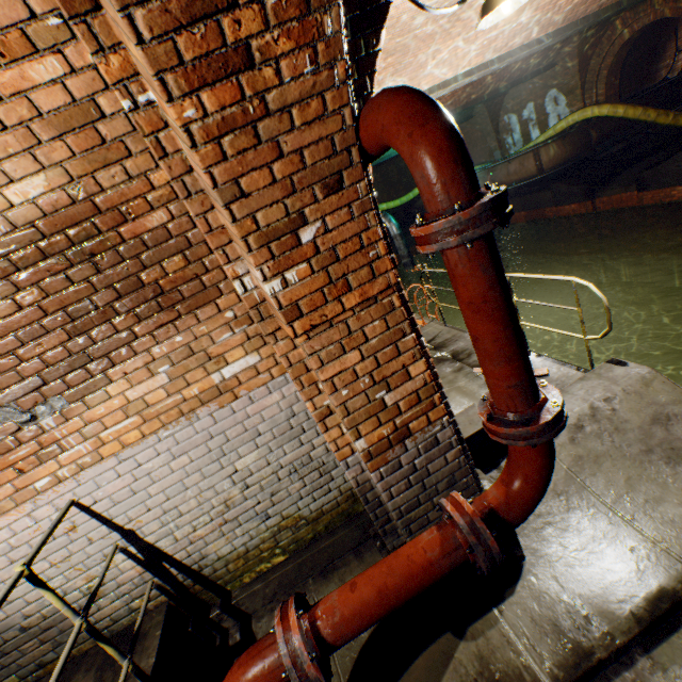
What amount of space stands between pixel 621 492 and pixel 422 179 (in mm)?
3178

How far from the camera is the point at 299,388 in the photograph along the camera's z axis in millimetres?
2330

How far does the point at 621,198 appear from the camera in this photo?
40.8 ft

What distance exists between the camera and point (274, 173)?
4.95ft

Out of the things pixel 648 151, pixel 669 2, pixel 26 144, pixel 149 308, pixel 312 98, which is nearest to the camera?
pixel 312 98

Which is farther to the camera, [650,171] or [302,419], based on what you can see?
[650,171]

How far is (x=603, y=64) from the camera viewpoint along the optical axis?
12.7 meters

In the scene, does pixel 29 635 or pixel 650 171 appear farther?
pixel 650 171

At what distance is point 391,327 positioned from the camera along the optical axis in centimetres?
209

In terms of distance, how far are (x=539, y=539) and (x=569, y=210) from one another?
618 inches

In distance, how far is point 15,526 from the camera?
2.42m

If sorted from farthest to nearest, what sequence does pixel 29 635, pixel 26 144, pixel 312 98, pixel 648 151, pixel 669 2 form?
pixel 648 151
pixel 669 2
pixel 29 635
pixel 26 144
pixel 312 98

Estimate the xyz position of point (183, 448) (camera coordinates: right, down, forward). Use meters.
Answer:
(-1.20, 0.82, 2.61)

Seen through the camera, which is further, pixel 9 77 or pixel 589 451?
pixel 589 451

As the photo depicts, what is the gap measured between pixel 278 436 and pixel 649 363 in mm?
13012

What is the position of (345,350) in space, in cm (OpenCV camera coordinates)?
(3, 5, 205)

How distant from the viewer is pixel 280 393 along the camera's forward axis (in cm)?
271

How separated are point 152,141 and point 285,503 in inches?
108

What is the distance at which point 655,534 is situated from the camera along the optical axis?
2.54 meters

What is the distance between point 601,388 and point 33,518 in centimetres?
509

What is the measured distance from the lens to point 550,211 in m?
15.2

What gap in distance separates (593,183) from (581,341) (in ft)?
19.9

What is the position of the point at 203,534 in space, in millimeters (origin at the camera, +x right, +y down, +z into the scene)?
(-1145, 1605, 2830)
